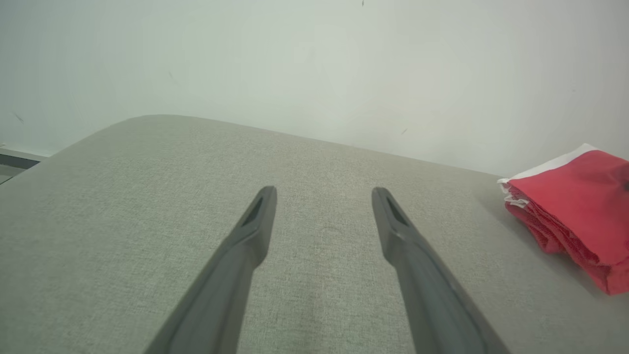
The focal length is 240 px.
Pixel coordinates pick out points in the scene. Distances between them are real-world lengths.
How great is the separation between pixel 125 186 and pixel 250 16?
17.50 inches

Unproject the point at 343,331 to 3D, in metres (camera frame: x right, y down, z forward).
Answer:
(0.020, 0.106, 0.172)

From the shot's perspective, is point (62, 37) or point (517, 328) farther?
point (62, 37)

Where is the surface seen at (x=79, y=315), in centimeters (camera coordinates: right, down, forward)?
(-15.9, 8.6, 14.8)

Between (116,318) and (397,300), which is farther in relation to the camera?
(397,300)

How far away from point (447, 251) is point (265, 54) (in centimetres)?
53.2

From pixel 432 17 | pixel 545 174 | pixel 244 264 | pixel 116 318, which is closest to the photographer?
pixel 244 264

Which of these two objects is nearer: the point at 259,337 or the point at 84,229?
the point at 259,337

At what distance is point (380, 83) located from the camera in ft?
1.850

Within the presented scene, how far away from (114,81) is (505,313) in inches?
33.03

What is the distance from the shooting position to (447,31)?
1.654ft

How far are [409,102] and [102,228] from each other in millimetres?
622

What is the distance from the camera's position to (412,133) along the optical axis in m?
0.629

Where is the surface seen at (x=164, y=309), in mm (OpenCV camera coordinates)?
(-106, 86, 162)

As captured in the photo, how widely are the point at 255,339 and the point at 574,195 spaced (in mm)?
384

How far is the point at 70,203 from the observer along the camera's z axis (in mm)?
218

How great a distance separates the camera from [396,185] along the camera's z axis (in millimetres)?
342

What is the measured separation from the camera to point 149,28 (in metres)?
0.497

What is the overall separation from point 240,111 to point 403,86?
16.00 inches

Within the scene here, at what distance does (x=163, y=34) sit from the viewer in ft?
1.650

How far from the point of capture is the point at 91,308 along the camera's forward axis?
15.3 cm

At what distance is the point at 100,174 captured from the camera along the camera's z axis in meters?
0.259

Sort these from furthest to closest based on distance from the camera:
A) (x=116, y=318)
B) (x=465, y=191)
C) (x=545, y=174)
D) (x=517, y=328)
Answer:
(x=465, y=191) > (x=545, y=174) > (x=517, y=328) > (x=116, y=318)
